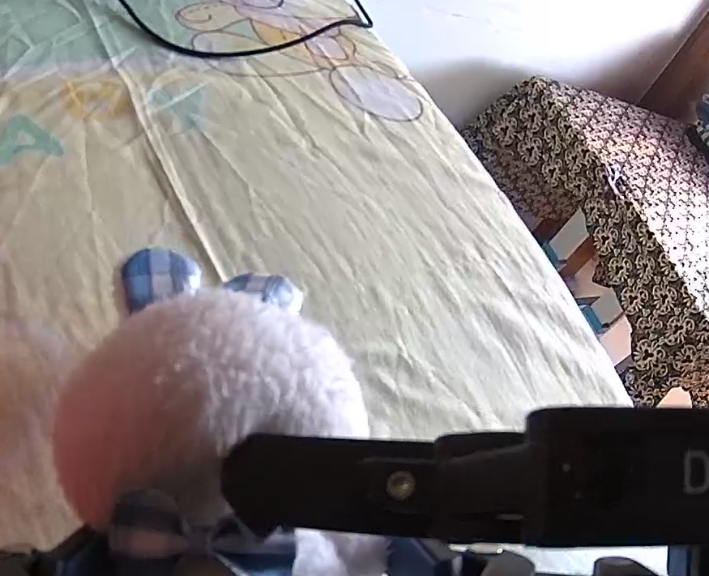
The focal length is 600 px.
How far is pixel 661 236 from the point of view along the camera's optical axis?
0.741 metres

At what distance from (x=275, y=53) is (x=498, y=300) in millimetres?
219

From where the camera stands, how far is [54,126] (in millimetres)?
270

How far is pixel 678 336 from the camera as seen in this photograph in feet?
2.283

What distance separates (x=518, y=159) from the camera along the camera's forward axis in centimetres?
92.1

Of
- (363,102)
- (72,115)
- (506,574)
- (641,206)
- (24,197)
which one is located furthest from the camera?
(641,206)

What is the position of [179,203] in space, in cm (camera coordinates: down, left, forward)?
(-4.0, 7.9, 26.9)

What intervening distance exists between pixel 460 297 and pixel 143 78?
21.2 centimetres

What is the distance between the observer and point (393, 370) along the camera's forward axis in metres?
0.256

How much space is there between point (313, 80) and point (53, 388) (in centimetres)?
26.3

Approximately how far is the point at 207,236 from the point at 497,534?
0.673ft

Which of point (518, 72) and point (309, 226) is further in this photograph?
point (518, 72)

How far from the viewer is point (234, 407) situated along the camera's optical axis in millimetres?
109

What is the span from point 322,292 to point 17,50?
236mm

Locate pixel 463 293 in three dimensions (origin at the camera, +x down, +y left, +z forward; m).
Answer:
(0.002, -0.055, 0.304)

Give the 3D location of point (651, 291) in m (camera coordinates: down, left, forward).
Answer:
(-0.007, -0.397, 0.736)

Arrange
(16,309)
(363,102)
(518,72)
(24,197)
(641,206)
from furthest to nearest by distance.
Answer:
(518,72)
(641,206)
(363,102)
(24,197)
(16,309)

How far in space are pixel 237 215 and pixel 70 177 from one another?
8.1cm

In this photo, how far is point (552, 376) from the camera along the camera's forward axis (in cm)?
29.4

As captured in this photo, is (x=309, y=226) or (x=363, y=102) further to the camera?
(x=363, y=102)

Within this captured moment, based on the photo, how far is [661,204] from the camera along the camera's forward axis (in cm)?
80.8

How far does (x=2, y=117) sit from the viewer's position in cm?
26.2

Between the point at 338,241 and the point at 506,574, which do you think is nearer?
the point at 506,574
